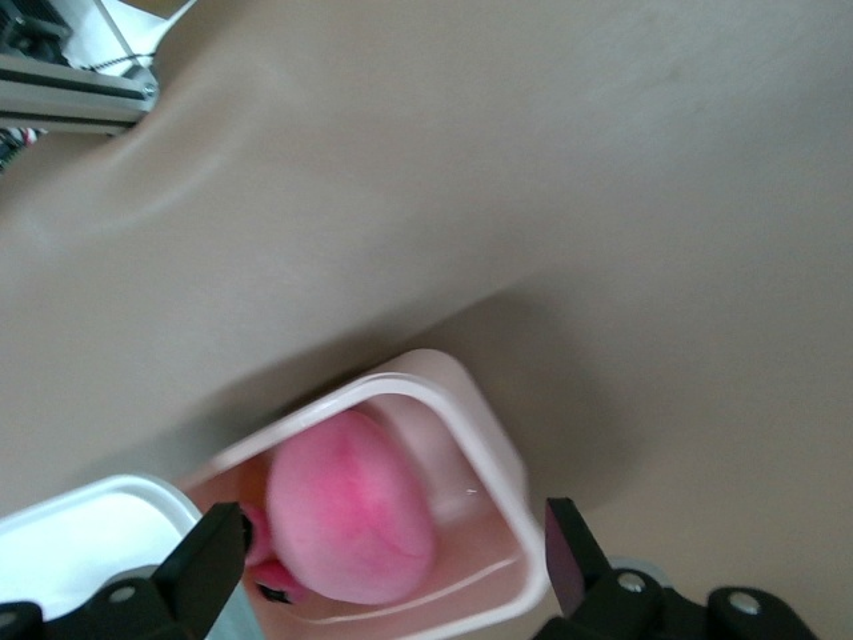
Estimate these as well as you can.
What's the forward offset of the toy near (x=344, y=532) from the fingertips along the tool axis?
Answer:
25.8 cm.
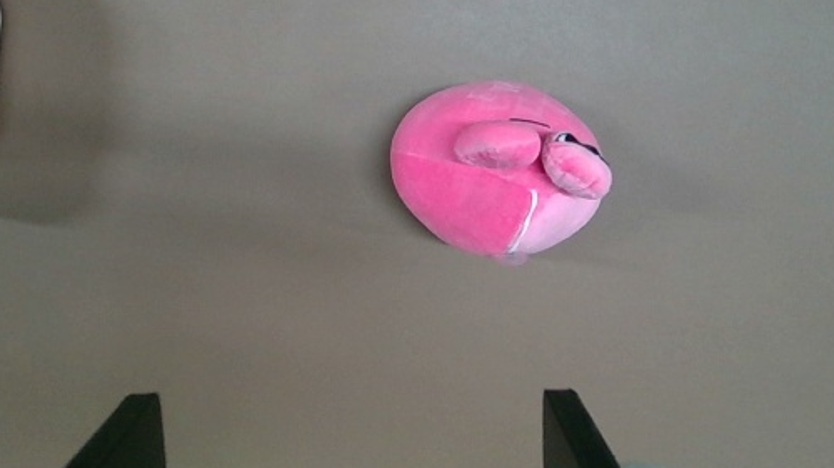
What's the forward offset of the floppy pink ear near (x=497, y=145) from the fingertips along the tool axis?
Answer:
29.4 cm.
